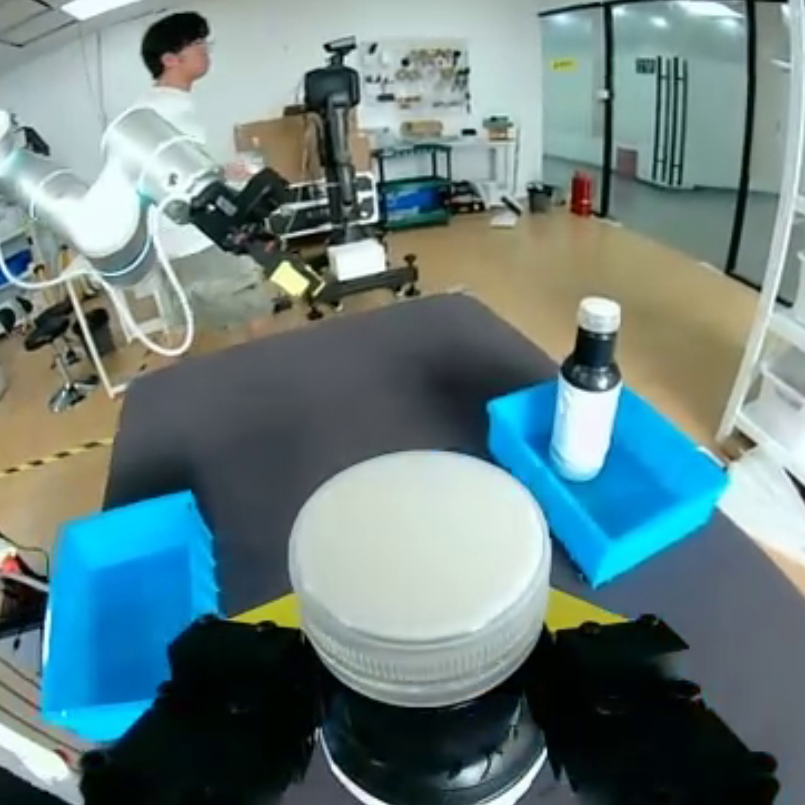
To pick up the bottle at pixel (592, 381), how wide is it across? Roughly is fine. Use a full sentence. The real-world width of the bottle at pixel (592, 381) is close to 6 centimeters.
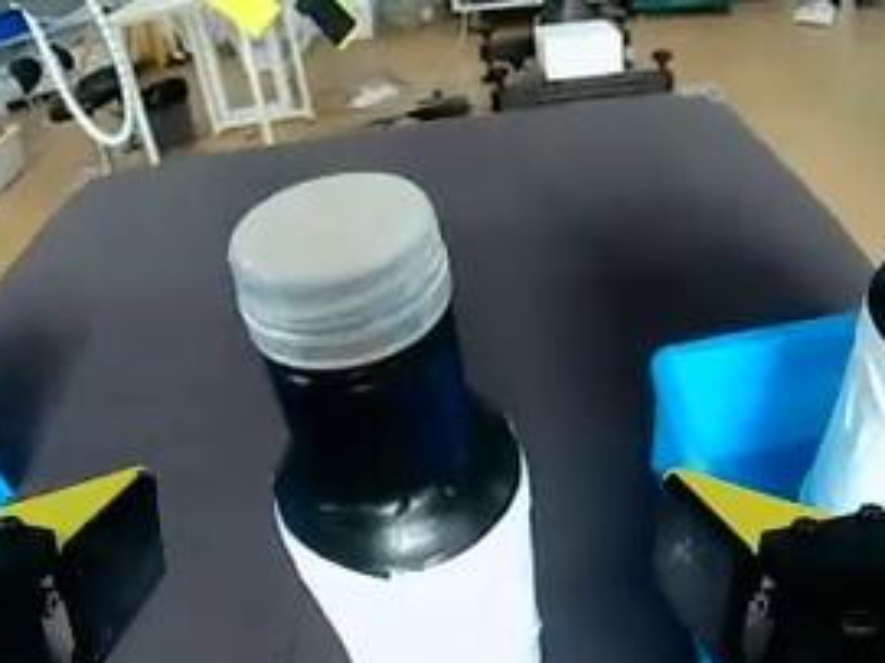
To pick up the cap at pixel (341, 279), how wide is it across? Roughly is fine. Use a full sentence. The real-world width of the cap at pixel (341, 279) is close to 4 centimeters.
